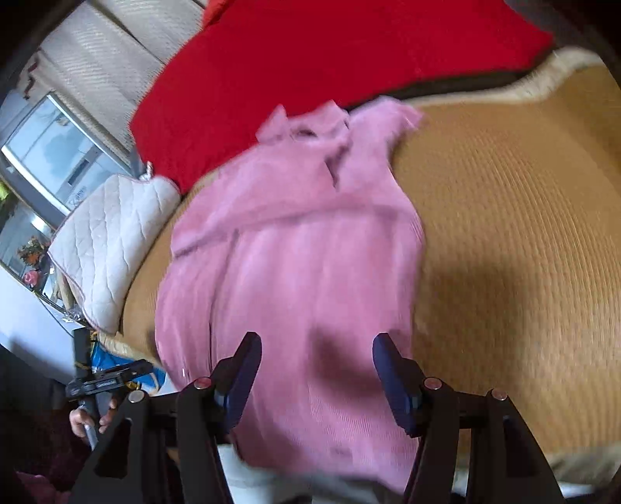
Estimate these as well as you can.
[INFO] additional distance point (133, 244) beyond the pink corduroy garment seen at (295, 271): 389 mm.
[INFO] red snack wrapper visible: No.
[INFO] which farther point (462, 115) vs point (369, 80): Point (369, 80).
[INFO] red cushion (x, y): (330, 66)
